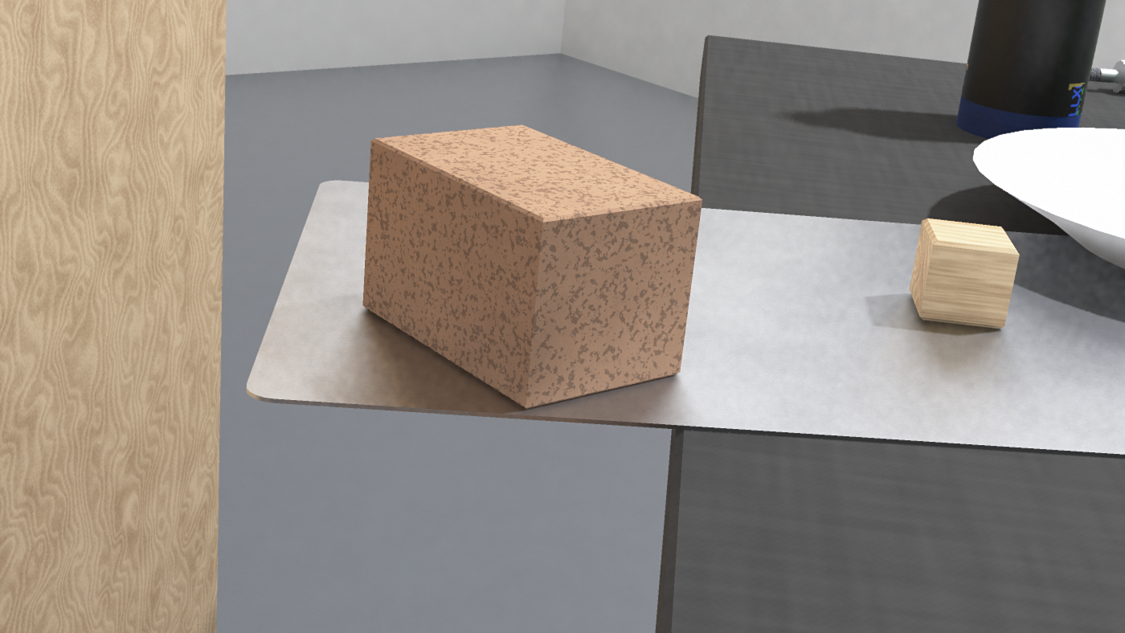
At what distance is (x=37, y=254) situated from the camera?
0.738m

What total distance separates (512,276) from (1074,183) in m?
0.337

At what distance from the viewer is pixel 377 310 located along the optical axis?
445mm

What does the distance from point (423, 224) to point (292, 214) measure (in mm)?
2512

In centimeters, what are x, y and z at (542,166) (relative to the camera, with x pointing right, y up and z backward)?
(-0.6, 4.1, -42.2)

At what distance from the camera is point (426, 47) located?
14.040 ft

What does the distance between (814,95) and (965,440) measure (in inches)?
17.09

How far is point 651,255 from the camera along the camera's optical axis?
15.88 inches

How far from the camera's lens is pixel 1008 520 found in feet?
1.193

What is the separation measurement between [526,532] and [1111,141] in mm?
1226

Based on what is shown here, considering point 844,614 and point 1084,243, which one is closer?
point 844,614

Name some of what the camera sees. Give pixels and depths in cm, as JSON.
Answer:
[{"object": "cube", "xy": [963, 273], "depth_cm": 48.0}]

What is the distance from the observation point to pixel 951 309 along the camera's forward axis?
484 millimetres

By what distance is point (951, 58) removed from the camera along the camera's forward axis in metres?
3.531

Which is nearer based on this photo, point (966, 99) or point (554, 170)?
point (554, 170)

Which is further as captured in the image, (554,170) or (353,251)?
(353,251)

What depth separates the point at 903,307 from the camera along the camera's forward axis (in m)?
0.498

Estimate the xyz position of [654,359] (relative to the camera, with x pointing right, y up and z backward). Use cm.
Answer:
(2.5, -1.2, -41.8)
